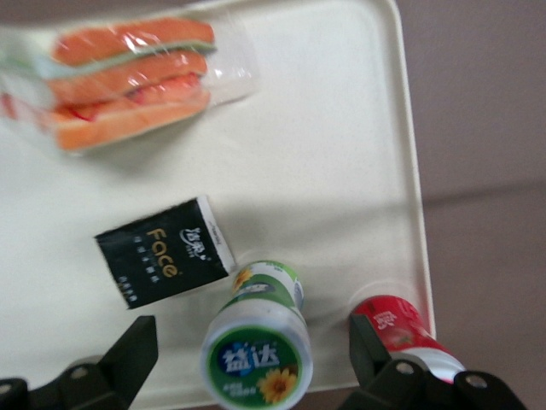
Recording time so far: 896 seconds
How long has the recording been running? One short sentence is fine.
The recording has been running for 896 seconds.
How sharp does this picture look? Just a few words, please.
Slightly soft and grainy
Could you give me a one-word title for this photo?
Tray
Tell me the distance from the viewpoint to the surface at <205, 18>.
20.7 centimetres
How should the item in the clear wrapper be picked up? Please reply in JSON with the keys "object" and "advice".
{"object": "clear-wrapped item with orange layers", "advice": "Grip it gently so the contents are not squashed"}
The green gum seen at <258, 336> and the surface at <423, 256>: distance?
13.7 centimetres
How far away does the green gum seen at <258, 336> sit from the point where this was shot?
14.7 centimetres
